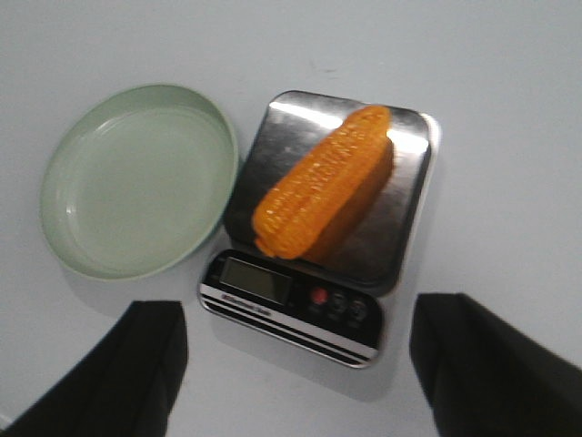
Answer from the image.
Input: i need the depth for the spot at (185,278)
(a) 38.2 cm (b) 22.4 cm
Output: a
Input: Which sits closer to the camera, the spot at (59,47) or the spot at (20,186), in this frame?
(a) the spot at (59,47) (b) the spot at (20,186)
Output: b
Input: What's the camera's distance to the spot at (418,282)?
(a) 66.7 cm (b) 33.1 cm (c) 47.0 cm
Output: b
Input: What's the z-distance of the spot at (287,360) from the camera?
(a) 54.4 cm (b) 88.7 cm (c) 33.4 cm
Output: c
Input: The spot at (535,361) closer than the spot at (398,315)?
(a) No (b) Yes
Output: b
